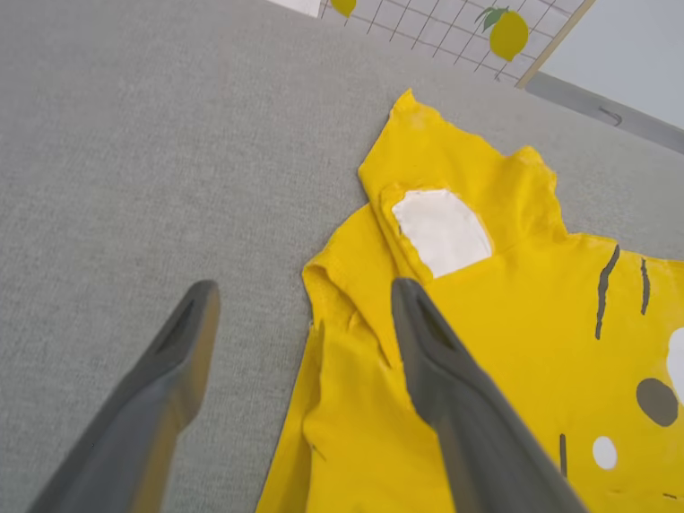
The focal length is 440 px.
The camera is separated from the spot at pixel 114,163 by 234 millimetres.
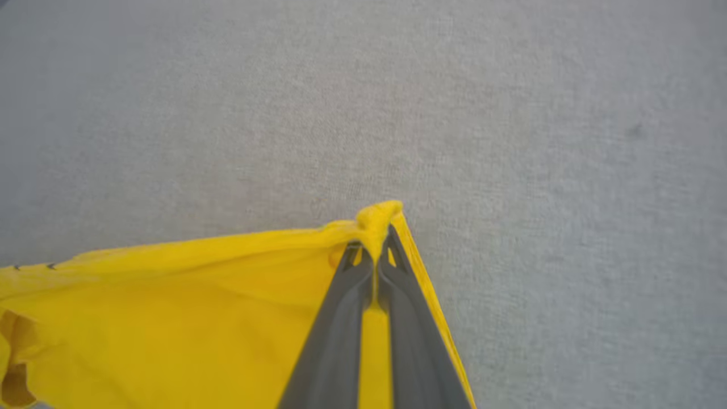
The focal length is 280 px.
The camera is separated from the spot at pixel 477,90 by 199 millimetres.
